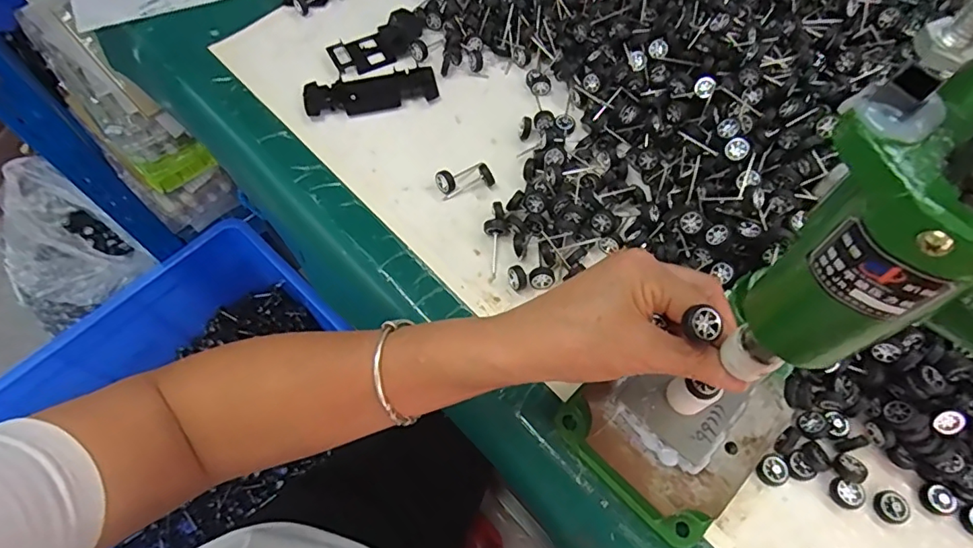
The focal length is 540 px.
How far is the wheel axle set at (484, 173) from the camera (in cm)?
46.8
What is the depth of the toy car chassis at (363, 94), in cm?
52.0
